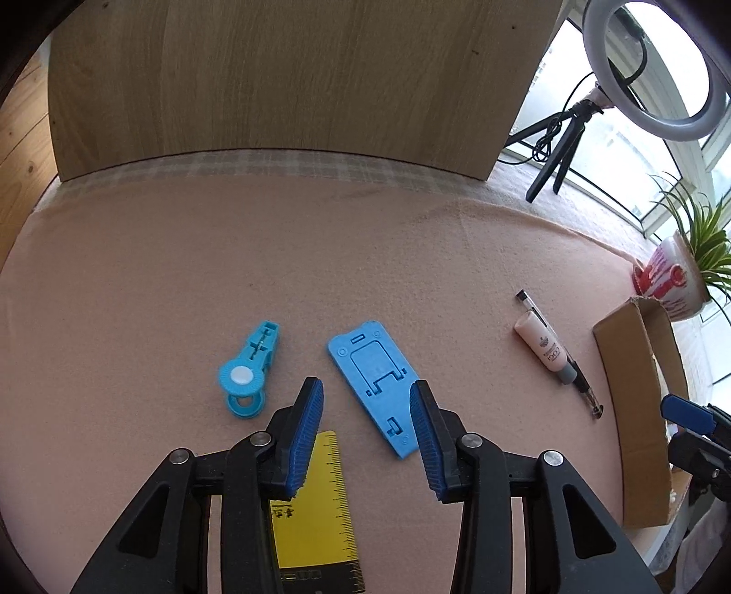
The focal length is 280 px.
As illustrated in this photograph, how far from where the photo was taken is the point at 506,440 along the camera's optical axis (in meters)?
0.158

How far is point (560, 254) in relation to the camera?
11.15 inches

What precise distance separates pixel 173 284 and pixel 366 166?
0.208 m

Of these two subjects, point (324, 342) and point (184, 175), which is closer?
point (324, 342)

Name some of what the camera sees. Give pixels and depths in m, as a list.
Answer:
- blue clip (249,375): 0.114 m
- wooden board (274,82): 0.180 m
- flat blue phone stand (377,386): 0.149 m
- pink tablecloth (366,256): 0.196 m
- yellow ruler (315,494): 0.117 m

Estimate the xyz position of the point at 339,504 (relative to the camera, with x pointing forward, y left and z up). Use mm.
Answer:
(118, 14, -97)

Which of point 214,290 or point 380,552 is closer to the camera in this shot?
point 380,552

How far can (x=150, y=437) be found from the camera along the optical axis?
10.6cm

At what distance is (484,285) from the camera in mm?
215

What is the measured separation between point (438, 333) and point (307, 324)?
0.085m

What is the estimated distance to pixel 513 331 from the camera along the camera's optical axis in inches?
7.93

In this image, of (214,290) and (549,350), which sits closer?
(214,290)

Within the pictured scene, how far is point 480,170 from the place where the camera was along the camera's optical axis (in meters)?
0.297

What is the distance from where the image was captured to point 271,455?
72 millimetres

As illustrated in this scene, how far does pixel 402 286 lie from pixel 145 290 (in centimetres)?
17.7

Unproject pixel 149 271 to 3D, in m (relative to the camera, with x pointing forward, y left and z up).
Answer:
(0.147, 0.148, 0.027)

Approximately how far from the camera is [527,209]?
1.030ft

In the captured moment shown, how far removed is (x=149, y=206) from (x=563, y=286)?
0.409 metres
